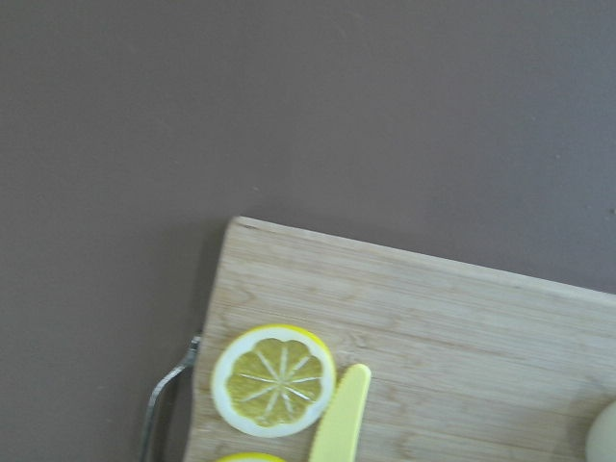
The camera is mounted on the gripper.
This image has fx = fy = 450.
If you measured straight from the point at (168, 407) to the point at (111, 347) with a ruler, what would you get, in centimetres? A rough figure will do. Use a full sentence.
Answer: The vector from the point at (168, 407) to the point at (111, 347) has a length of 4 cm.
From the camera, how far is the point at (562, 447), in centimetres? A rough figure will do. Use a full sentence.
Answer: The distance between the lens and the point at (562, 447) is 24 cm.
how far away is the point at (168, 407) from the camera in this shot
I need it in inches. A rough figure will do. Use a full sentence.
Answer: Seen from the camera, the point at (168, 407) lies at a depth of 9 in.
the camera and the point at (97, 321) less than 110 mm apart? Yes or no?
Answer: no
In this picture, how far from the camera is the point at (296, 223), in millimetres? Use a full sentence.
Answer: The distance from the camera to the point at (296, 223) is 219 mm.
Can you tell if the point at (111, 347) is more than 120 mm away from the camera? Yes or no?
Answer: yes
